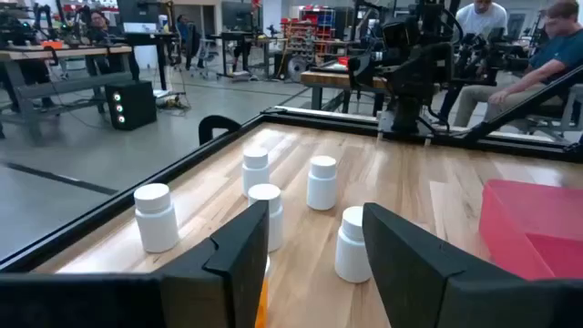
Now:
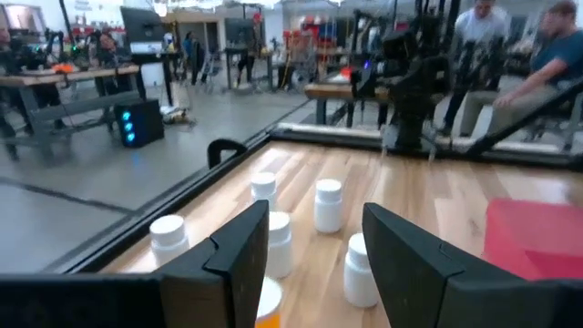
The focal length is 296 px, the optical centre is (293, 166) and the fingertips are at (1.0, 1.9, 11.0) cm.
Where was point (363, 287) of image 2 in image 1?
[354, 261]
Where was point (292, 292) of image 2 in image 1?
[282, 267]
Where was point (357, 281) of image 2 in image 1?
[349, 256]
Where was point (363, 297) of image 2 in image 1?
[354, 272]
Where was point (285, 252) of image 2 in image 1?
[276, 225]
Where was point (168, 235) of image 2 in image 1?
[153, 202]
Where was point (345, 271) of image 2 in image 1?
[337, 247]
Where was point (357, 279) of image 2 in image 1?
[349, 253]
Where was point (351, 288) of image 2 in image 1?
[342, 263]
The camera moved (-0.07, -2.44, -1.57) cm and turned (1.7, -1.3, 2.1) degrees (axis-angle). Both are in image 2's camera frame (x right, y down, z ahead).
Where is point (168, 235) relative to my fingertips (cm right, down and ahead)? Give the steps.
Same point in image 1: (153, 202)
Lens distortion: small
Corrected for the turn = (153, 202) rotated by (-1.7, 1.3, -2.1) degrees = (162, 215)
Shift in y = 215 - 235 = -20 px
Pixels from centre = 215 - 166 = 49 px
Depth = (focal length * move down - pixels from centre * move ahead) / shift = (296 * (-2.44) - 49 * (-1.57)) / (-20) = (-722.24 - (-76.93)) / (-20) = -645.31 / (-20) = 32.3 cm
Right of the camera = (x - centre x) * depth / focal length = (168 - 293) * 32.3 / 296 = -13.6 cm
Down from the camera = (y - centre y) * depth / focal length = (235 - 166) * 32.3 / 296 = 7.5 cm
From the fingertips = (right, down, depth) - fingertips = (-13.6, 7.5, 32.3) - (1.0, 1.9, 11.0) = (-14.6, 5.6, 21.3) cm
If I closed now, would that point be between the fingertips? no
